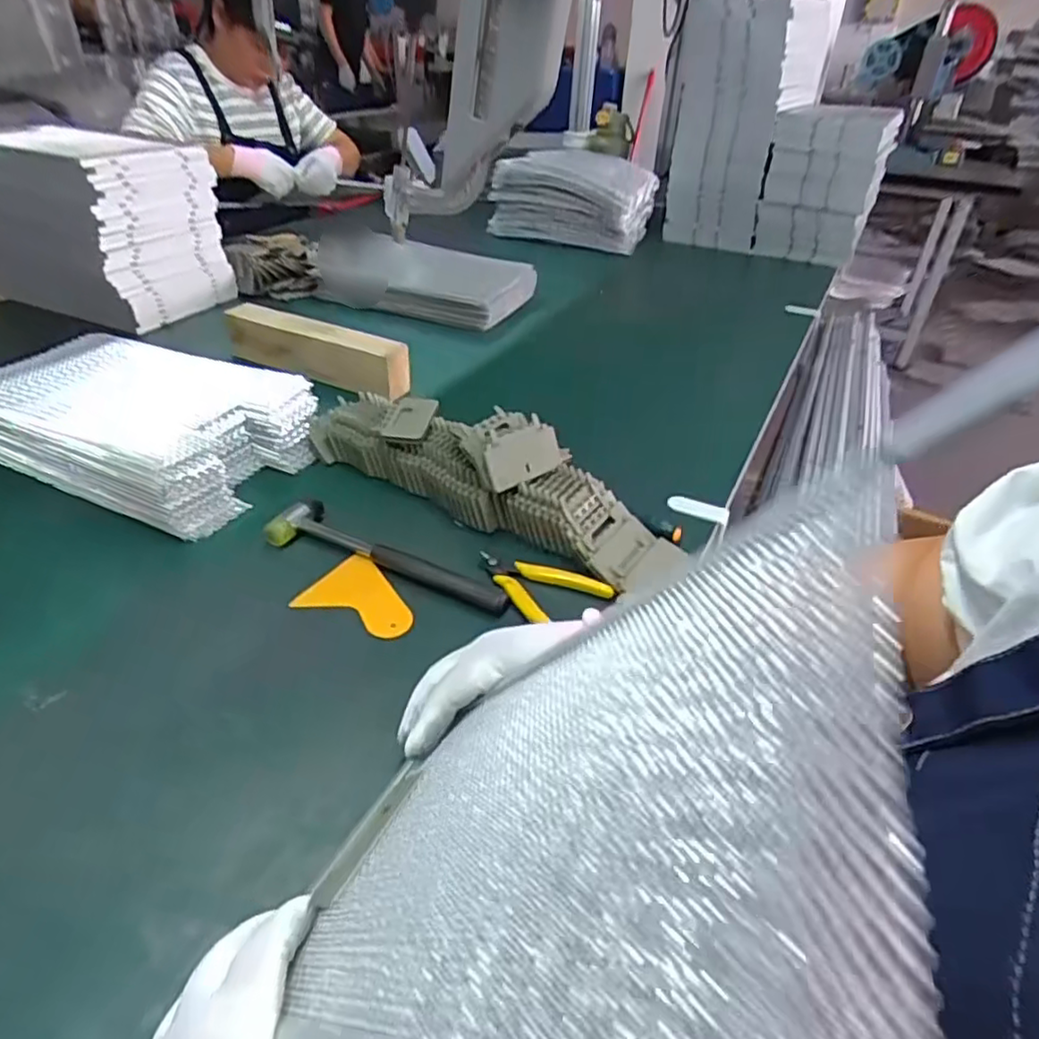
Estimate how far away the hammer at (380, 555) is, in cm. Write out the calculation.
Opposite edges: (265, 525), (508, 601)
Real span parallel to the image plane ≈ 22.4 cm
Span in the image = √((508 - 265)² + (601 - 525)²) = 255 px
Focal length ≈ 660 px
Depth = focal length · real span / span in the image = 660 · 22.4 / 255 = 58.0 cm
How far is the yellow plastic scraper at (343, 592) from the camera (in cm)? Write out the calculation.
Opposite edges: (303, 590), (411, 628)
Real span parallel to the image plane ≈ 9.7 cm
Span in the image = √((411 - 303)² + (628 - 590)²) = 114 px
Depth = focal length · real span / span in the image = 660 · 9.7 / 114 = 56.2 cm
